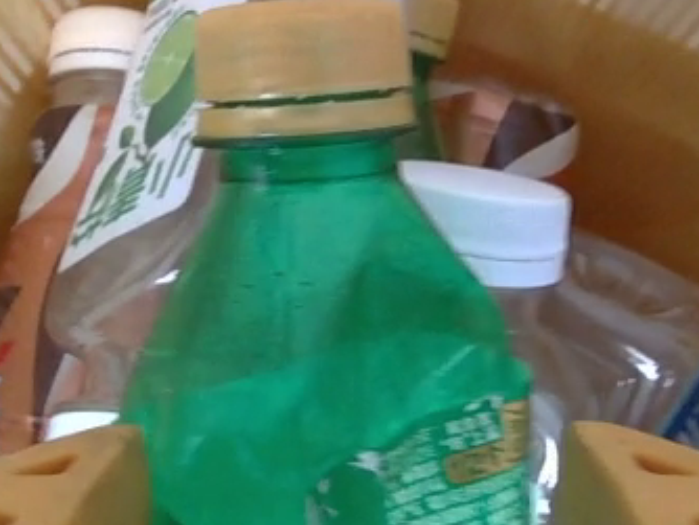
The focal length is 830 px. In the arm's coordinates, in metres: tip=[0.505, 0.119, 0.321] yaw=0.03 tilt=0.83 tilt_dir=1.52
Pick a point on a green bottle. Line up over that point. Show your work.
Green bottle: pixel (312, 379)
Where the gripper would land: (354, 461)
Error right in the image ≈ -0.005 m
Error up in the image ≈ 0.008 m
Image right, in the arm's axes = (cos(yaw), sin(yaw)) = (cos(0.03), sin(0.03)) = (1.000, 0.030)
Image up, in the arm's axes = (-sin(yaw), cos(yaw)) = (-0.030, 1.000)
Move = error right * image right + error up * image up = -0.005 * (1.000, 0.030) + 0.008 * (-0.030, 1.000) = (-0.005, 0.008) m
Target = tip + move = (0.505, 0.119) + (-0.005, 0.008) = (0.500, 0.127) m
Length of the move = sqrt((-0.005)^2 + 0.008^2) = 0.009 m
Lined up to begin with (within 0.02 m)? 0.009 < 0.02, so yes
